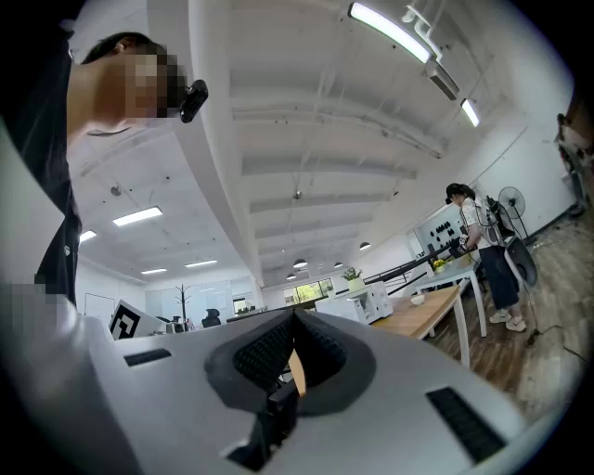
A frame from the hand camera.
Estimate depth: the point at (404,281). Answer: About 4.84 m
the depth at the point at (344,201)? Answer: About 4.42 m
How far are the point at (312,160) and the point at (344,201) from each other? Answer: About 2.11 m
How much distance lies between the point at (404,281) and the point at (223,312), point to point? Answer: About 7.34 m
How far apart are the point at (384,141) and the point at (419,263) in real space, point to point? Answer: About 2.76 m
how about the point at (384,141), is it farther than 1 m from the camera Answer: Yes
